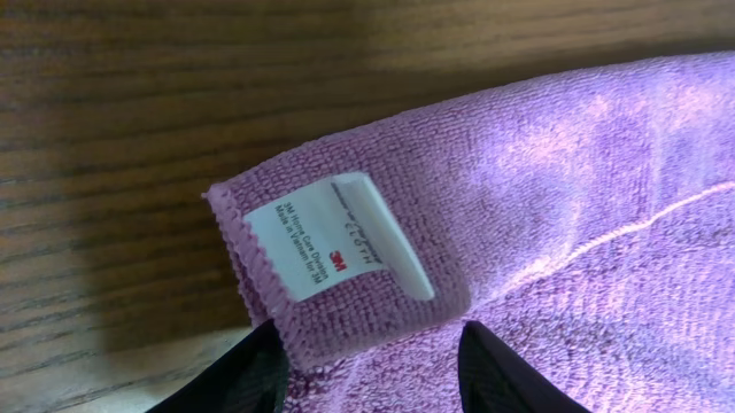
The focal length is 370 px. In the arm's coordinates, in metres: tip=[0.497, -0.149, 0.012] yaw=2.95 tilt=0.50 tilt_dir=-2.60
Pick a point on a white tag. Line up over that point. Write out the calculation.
White tag: pixel (323, 227)
Spot straight below the gripper: (366, 339)
Offset right in the image ≈ -0.011 m
Offset up in the image ≈ 0.029 m
Image right, in the arm's axes = (cos(yaw), sin(yaw)) = (cos(2.95), sin(2.95)) = (-0.982, 0.190)
Image up, in the arm's axes = (-sin(yaw), cos(yaw)) = (-0.190, -0.982)
Move = offset right * image right + offset up * image up = -0.011 * (-0.982, 0.190) + 0.029 * (-0.190, -0.982) = (0.005, -0.031) m
New position = tip + move = (0.497, -0.149) + (0.005, -0.031) = (0.502, -0.180) m
Distance to move = sqrt(0.005^2 + (-0.031)^2) = 0.031 m
Lined up already (within 0.02 m)? 0.031 >= 0.02, so no
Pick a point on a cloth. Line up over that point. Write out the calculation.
Cloth: pixel (555, 177)
Spot straight below the gripper: (366, 339)
Offset right in the image ≈ 0.071 m
Offset up in the image ≈ 0.040 m
Image right, in the arm's axes = (cos(yaw), sin(yaw)) = (cos(2.95), sin(2.95)) = (-0.982, 0.190)
Image up, in the arm's axes = (-sin(yaw), cos(yaw)) = (-0.190, -0.982)
Move = offset right * image right + offset up * image up = 0.071 * (-0.982, 0.190) + 0.040 * (-0.190, -0.982) = (-0.077, -0.026) m
New position = tip + move = (0.497, -0.149) + (-0.077, -0.026) = (0.420, -0.175) m
Distance to move = sqrt((-0.077)^2 + (-0.026)^2) = 0.081 m
Lined up already (within 0.02 m)? 0.081 >= 0.02, so no
